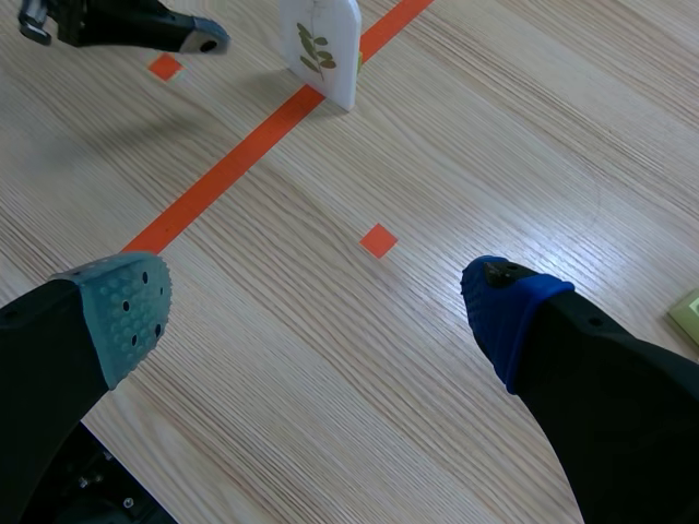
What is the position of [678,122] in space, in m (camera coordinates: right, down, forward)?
(0.270, -0.115, 0.352)

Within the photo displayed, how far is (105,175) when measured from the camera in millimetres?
306

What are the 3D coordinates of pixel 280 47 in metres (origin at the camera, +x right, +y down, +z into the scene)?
(-0.063, -0.176, 0.352)

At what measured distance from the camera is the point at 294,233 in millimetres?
301

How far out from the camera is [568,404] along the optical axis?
84 mm

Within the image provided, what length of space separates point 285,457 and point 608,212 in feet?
0.949

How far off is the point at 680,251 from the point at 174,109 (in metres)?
0.399

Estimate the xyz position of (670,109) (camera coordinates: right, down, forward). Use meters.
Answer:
(0.265, -0.127, 0.356)

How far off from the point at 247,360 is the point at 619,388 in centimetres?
23.6

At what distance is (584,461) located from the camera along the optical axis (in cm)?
7.9

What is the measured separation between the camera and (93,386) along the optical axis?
0.092m

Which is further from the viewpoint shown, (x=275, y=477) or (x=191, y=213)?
(x=191, y=213)

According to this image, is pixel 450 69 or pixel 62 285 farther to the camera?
pixel 450 69

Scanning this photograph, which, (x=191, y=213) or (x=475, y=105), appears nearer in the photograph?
(x=191, y=213)

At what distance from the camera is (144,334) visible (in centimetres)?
10.9

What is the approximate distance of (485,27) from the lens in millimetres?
372

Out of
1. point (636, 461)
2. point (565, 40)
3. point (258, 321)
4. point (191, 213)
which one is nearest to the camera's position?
point (636, 461)

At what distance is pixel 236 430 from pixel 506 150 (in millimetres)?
279

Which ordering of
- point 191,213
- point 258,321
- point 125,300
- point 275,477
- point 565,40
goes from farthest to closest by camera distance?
point 565,40 → point 191,213 → point 258,321 → point 275,477 → point 125,300

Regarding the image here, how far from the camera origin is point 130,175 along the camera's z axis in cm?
30.7

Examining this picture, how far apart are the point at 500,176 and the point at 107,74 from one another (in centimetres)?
31.8

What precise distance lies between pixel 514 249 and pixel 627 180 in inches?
4.53

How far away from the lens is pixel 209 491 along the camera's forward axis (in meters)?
0.248
